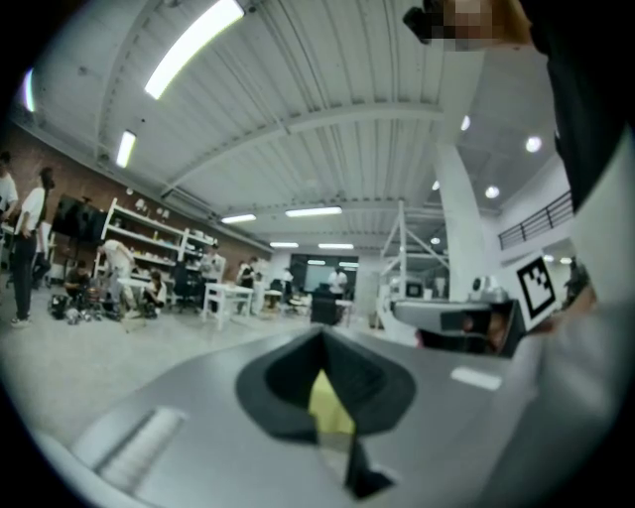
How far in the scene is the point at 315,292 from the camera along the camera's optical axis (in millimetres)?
2670

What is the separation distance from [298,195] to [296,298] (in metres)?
3.224

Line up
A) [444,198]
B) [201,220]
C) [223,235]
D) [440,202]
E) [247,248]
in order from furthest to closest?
[247,248] → [223,235] → [201,220] → [440,202] → [444,198]

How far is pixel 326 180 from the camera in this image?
2.500 meters

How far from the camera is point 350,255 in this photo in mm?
5279

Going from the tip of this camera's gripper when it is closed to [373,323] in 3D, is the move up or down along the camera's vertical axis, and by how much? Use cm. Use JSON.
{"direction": "down", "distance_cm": 199.0}

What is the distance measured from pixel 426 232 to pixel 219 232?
5.498 m

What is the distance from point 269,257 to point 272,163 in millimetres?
4565

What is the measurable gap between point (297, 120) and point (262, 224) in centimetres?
398.3

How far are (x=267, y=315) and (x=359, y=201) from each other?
12.553 feet

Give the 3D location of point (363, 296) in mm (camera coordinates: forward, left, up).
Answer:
(5423, -1676, -1577)

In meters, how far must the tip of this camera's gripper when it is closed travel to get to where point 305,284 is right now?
5.350

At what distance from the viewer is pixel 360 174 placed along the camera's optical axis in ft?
7.340

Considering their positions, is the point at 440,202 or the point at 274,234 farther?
the point at 274,234

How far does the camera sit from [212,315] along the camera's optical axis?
289.5 cm

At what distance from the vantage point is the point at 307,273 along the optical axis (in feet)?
17.895

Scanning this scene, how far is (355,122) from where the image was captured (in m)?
1.381

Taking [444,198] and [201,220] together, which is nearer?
[444,198]

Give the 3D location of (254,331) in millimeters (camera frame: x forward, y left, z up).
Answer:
(2581, 1258, -1503)

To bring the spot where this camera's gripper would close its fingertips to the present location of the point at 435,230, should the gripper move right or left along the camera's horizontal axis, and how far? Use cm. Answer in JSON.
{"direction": "right", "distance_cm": 142.8}

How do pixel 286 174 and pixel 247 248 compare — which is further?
pixel 247 248

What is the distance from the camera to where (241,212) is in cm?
400.6

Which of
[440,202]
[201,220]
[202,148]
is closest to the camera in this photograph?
[202,148]

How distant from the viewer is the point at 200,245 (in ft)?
12.611

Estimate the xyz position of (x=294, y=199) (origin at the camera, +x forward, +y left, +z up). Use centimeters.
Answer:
(325.7, 57.2, 124.8)

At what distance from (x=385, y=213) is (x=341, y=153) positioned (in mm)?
2062

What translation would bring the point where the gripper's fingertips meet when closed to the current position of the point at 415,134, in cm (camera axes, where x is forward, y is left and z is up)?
(122.1, -115.2, 151.2)
